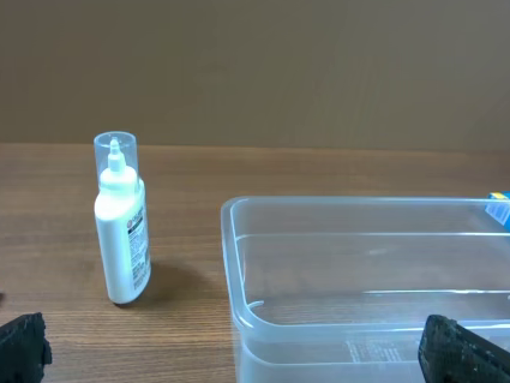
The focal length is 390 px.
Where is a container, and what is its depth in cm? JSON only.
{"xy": [348, 265], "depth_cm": 33.8}
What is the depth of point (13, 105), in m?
0.57
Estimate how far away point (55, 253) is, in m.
0.38
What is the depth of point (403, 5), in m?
0.54
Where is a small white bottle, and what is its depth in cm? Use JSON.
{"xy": [119, 205], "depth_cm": 28.5}
